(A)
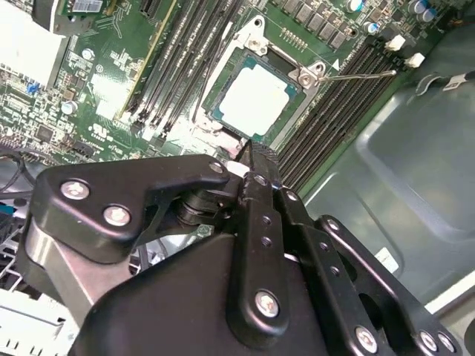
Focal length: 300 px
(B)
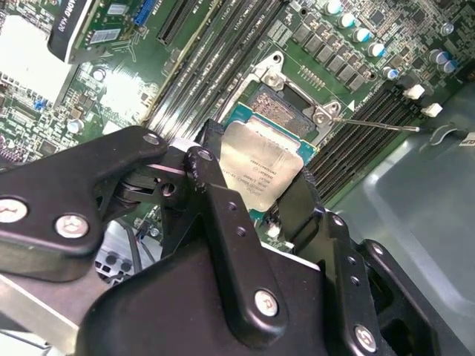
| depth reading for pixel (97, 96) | 8.4 inches. |
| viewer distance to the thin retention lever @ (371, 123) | 8.1 inches. |
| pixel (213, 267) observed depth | 2.9 inches. |
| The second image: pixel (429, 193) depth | 7.5 inches. |
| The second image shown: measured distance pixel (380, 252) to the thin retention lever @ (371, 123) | 4.6 inches. |
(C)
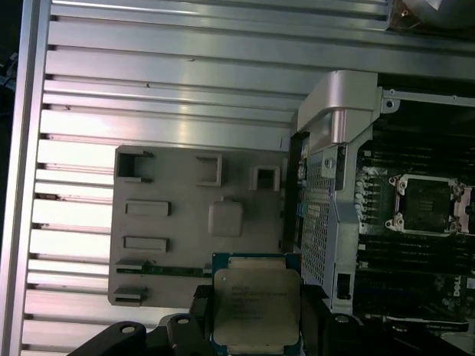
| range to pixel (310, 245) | 12.1 inches. |
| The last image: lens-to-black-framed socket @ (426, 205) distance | 15.2 inches. |
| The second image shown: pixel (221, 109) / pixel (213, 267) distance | 6.3 inches. |
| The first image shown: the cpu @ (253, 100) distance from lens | 8.8 inches. |
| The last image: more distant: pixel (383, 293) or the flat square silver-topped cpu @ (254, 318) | Pixel (383, 293). |
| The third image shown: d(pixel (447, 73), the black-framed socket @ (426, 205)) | 7.4 inches. |
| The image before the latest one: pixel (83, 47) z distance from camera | 5.4 inches. |
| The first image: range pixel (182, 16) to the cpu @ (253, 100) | 3.0 inches. |
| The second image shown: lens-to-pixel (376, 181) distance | 9.4 inches. |
